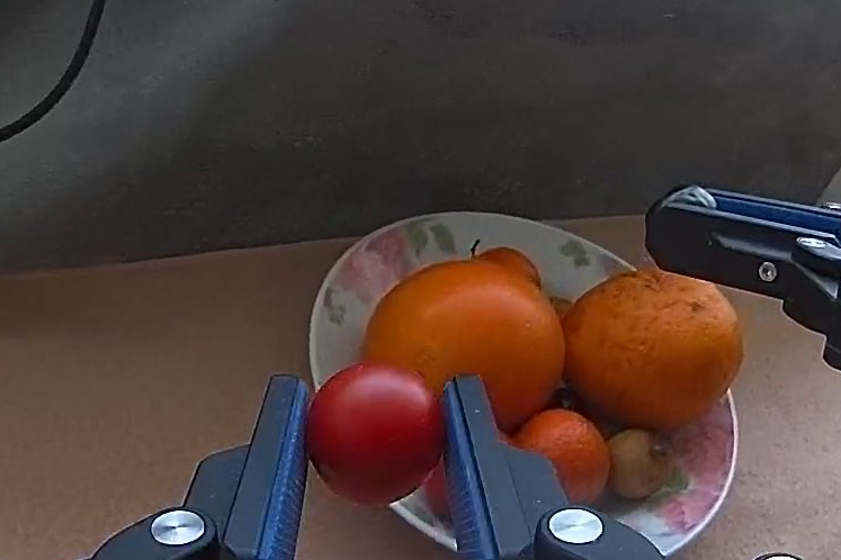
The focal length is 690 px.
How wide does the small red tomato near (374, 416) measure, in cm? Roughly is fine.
2 cm.
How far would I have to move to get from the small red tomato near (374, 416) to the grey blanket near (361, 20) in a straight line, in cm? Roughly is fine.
15 cm.
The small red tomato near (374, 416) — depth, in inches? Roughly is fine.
4 in.
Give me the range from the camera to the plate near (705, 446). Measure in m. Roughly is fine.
0.24 m.
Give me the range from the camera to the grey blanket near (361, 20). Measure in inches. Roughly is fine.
9 in.
